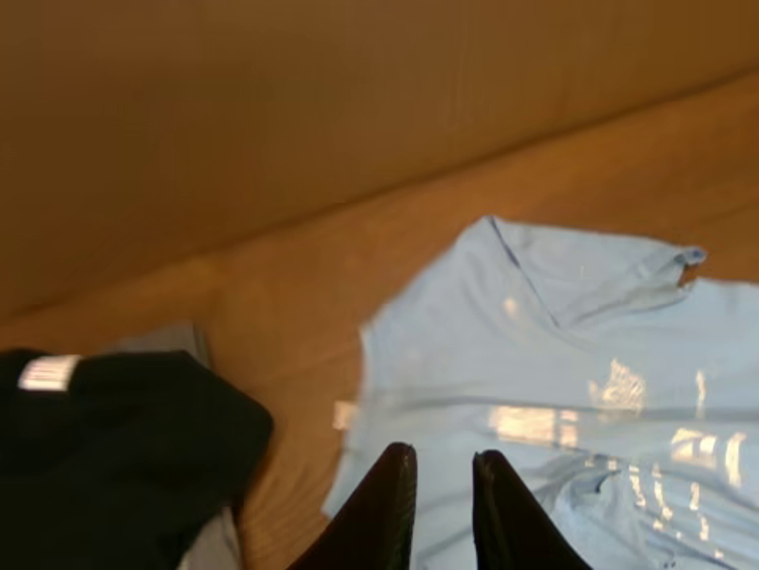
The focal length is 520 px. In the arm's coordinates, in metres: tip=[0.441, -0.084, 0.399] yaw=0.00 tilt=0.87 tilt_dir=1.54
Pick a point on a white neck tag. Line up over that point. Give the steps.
White neck tag: pixel (46, 372)
Going straight down, the gripper lands at: (426, 504)
Offset right in the image ≈ -0.283 m
Offset up in the image ≈ 0.084 m
Image right, in the arm's axes = (cos(yaw), sin(yaw)) = (cos(0.00), sin(0.00)) = (1.000, 0.000)
Image up, in the arm's axes = (-sin(yaw), cos(yaw)) = (0.000, 1.000)
Move = offset right * image right + offset up * image up = -0.283 * (1.000, 0.000) + 0.084 * (0.000, 1.000) = (-0.283, 0.084) m
Target = tip + move = (0.441, -0.084) + (-0.283, 0.084) = (0.158, 0.000) m
Distance to move = sqrt((-0.283)^2 + 0.084^2) = 0.295 m
Lined up before the move (within 0.02 m)? 0.295 >= 0.02, so no
